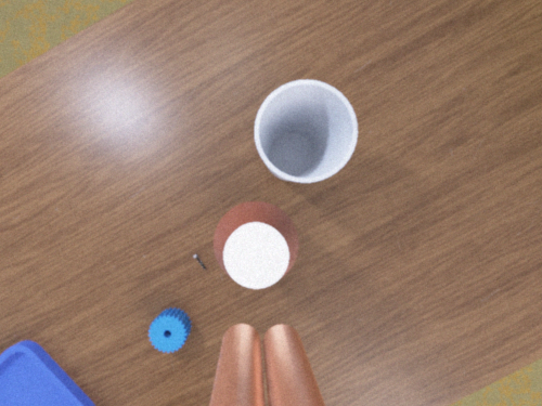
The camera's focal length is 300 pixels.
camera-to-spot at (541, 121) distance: 32.8cm
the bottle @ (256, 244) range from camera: 13.5cm
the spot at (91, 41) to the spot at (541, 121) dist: 46.9cm
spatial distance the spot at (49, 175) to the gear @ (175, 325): 20.6cm
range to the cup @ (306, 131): 29.6cm
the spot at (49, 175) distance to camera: 29.6cm
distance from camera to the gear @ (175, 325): 27.6cm
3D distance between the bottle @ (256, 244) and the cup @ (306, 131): 18.7cm
